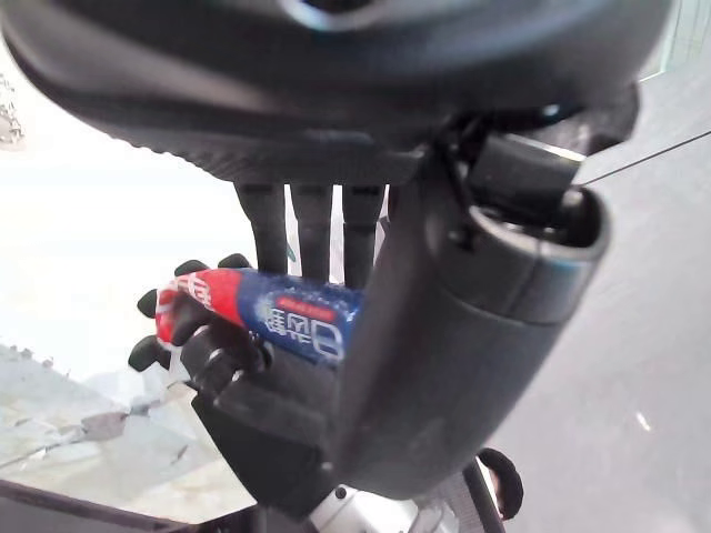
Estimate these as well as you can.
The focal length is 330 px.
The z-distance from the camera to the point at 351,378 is 88 millimeters.
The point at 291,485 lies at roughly 149 millimeters from the camera.
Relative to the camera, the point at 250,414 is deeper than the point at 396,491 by 43 millimeters.
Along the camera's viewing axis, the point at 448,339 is 62 millimeters out.
